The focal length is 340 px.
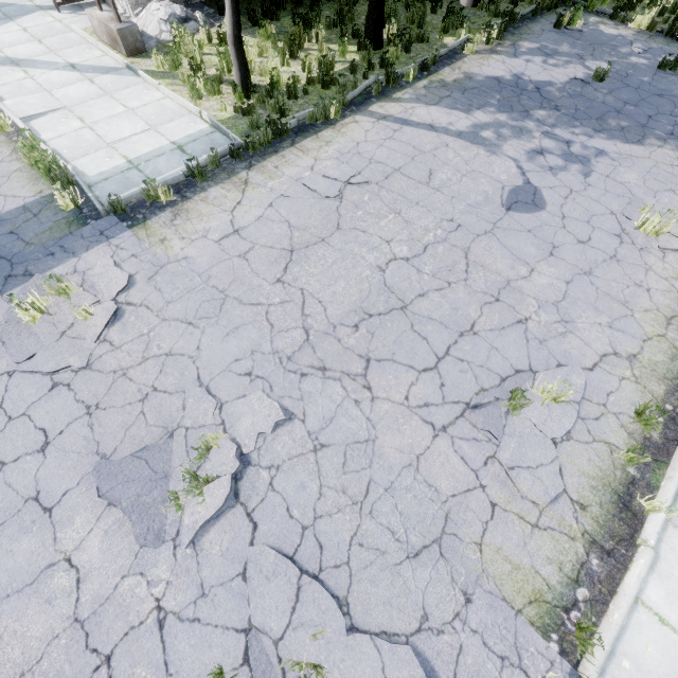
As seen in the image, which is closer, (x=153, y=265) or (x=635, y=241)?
(x=153, y=265)

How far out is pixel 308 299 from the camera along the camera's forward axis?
211 inches

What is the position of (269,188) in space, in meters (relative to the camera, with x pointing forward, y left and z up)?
(6.70, 1.37, 2.98)

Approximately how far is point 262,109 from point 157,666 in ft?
32.6

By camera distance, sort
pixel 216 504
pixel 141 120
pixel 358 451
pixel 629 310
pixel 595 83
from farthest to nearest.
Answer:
1. pixel 595 83
2. pixel 141 120
3. pixel 629 310
4. pixel 358 451
5. pixel 216 504

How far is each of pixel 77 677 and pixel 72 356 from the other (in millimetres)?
3499

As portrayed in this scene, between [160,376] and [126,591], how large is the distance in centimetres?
237

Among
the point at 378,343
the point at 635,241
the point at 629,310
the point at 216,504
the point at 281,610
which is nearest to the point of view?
the point at 281,610

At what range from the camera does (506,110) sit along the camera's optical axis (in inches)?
340

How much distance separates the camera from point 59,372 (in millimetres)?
4566

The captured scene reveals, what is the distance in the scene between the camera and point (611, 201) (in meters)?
6.93

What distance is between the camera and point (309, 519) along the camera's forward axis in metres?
3.81

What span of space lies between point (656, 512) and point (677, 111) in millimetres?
10937

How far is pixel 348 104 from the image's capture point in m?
8.46

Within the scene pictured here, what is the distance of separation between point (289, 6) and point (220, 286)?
12203 millimetres

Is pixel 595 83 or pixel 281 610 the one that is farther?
pixel 595 83

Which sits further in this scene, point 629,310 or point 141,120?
point 141,120

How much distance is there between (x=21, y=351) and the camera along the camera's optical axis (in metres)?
4.64

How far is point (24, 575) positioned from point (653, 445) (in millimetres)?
7407

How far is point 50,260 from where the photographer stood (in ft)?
18.2

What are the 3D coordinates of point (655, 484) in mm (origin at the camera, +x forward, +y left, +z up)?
(4156, -3877, -1786)

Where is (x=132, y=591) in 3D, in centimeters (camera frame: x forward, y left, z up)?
(342, 208, -255)

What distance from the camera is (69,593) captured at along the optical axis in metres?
3.39
